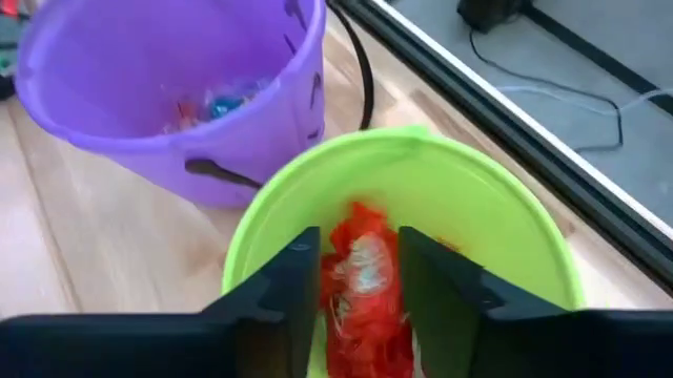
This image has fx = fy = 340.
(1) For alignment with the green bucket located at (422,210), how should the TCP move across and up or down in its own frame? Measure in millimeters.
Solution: To center the green bucket located at (422,210) on the tool axis, the gripper moves 45 mm right and 35 mm down.
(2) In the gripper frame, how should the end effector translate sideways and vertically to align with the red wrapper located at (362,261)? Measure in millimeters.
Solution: The alignment correction needed for the red wrapper located at (362,261) in the end effector's frame is 5 mm right and 52 mm down.
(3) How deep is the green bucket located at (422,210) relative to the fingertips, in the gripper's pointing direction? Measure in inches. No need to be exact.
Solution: Along where the gripper points, the separation between its tips and the green bucket located at (422,210) is 4 in.
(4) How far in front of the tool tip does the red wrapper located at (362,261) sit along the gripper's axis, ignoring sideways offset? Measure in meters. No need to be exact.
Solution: The forward distance from the fingertips along the tool axis to the red wrapper located at (362,261) is 0.07 m.
